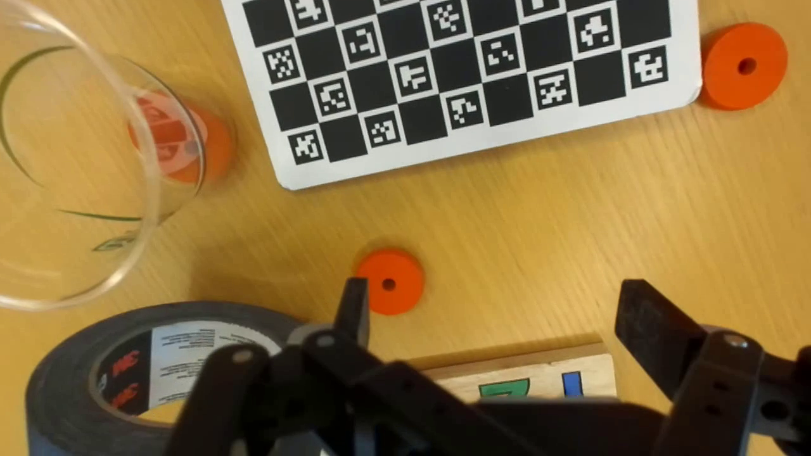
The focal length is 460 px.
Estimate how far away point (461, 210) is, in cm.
24.4
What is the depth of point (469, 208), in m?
0.244
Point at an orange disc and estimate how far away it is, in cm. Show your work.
Location: (403, 294)
Endpoints: (377, 249), (407, 311)
Size in pixels = √((407 - 377)² + (311 - 249)²) = 69 px
True size ≈ 3.8 cm
Depth = focal length × true size / size in pixels = 460 × 3.8 / 69 = 25.3 cm
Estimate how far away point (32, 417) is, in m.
0.164
